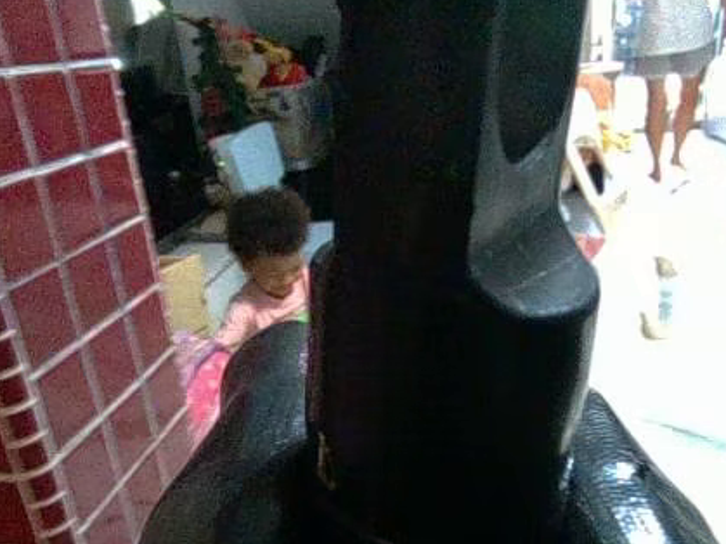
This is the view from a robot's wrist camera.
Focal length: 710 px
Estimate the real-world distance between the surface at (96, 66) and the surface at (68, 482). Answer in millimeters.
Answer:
About 265 mm, straight-line.
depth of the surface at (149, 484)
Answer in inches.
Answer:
I'd estimate 19.4 in.
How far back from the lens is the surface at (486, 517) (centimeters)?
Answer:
I'd estimate 5.6 cm.
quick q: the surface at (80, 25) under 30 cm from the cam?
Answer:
No
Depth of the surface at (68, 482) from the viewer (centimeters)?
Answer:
Its depth is about 40.1 cm.
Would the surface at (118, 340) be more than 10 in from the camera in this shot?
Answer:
Yes
